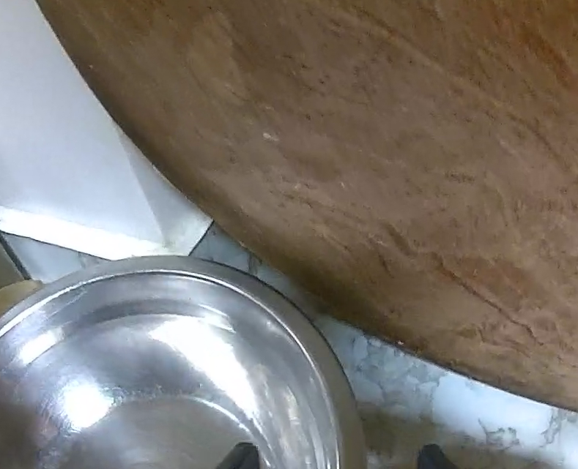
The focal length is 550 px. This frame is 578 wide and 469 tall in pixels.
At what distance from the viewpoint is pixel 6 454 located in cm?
18.8

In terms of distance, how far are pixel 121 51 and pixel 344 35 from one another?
0.213 feet

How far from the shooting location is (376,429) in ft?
0.701

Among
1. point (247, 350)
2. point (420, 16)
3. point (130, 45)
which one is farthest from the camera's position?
point (247, 350)

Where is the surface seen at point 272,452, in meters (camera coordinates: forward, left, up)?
(0.177, 0.007, -0.075)

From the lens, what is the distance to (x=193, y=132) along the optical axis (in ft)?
0.526

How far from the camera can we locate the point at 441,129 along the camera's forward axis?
0.127m

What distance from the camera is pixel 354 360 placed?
239 millimetres

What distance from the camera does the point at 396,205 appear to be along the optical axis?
15.3cm

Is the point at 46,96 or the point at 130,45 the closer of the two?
the point at 130,45

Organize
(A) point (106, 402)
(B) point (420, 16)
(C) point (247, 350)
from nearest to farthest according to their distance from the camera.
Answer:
(B) point (420, 16)
(C) point (247, 350)
(A) point (106, 402)

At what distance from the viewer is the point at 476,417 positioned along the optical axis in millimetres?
208

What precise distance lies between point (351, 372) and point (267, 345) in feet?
0.230

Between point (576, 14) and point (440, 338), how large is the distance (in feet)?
0.437

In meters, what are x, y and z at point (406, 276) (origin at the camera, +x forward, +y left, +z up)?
(0.175, -0.038, -0.013)

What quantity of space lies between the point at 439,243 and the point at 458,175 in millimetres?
28

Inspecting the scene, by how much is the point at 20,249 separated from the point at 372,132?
21.9cm

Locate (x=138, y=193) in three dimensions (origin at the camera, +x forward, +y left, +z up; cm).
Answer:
(21.3, 6.0, 1.8)

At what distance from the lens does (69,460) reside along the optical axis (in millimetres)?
199

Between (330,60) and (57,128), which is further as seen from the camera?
(57,128)

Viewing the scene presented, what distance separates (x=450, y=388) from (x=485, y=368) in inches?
1.07

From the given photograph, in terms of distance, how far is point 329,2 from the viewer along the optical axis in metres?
0.113

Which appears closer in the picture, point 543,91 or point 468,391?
point 543,91
